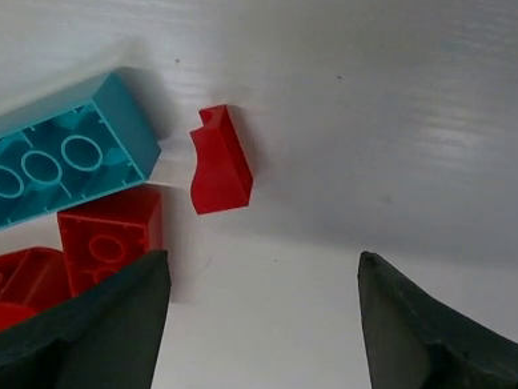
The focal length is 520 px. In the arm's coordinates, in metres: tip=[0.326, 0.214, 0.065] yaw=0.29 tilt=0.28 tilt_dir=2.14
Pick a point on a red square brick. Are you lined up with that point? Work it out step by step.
Red square brick: pixel (111, 236)
Where the gripper would land: (277, 175)
Offset right in the image ≈ -0.056 m
Offset up in the image ≈ -0.014 m
Image right, in the arm's axes = (cos(yaw), sin(yaw)) = (cos(0.29), sin(0.29)) = (0.958, 0.286)
Image up, in the arm's axes = (-sin(yaw), cos(yaw)) = (-0.286, 0.958)
Move = offset right × image right + offset up × image up = -0.056 × (0.958, 0.286) + (-0.014) × (-0.286, 0.958) = (-0.050, -0.029) m
New position = tip + move = (0.326, 0.214) + (-0.050, -0.029) = (0.276, 0.185) m
Length of the move = √((-0.050)² + (-0.029)²) = 0.058 m
Lined up (within 0.02 m)? 0.058 ≥ 0.02, so no
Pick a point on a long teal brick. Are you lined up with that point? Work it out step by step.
Long teal brick: pixel (51, 152)
Where the gripper would land: (277, 175)
Offset right in the image ≈ -0.069 m
Offset up in the image ≈ 0.020 m
Image right, in the arm's axes = (cos(yaw), sin(yaw)) = (cos(0.29), sin(0.29)) = (0.958, 0.286)
Image up, in the arm's axes = (-sin(yaw), cos(yaw)) = (-0.286, 0.958)
Move = offset right × image right + offset up × image up = -0.069 × (0.958, 0.286) + 0.020 × (-0.286, 0.958) = (-0.072, -0.001) m
New position = tip + move = (0.326, 0.214) + (-0.072, -0.001) = (0.254, 0.213) m
Length of the move = √((-0.072)² + (-0.001)²) = 0.072 m
Lined up (within 0.02 m)? 0.072 ≥ 0.02, so no
